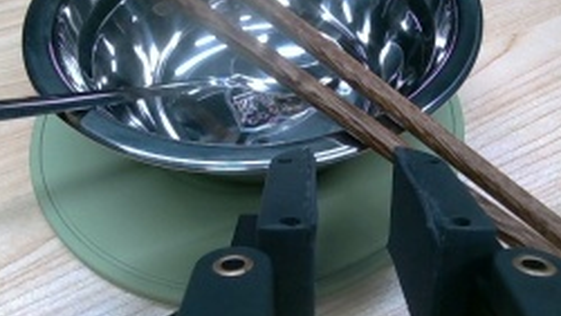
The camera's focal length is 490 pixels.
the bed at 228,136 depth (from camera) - no bed visible
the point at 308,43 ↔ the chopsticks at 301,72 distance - 1.6 cm
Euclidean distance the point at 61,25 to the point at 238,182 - 7.3 cm
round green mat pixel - 133,231
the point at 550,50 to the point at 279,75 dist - 15.7 cm
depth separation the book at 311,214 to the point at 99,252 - book not found
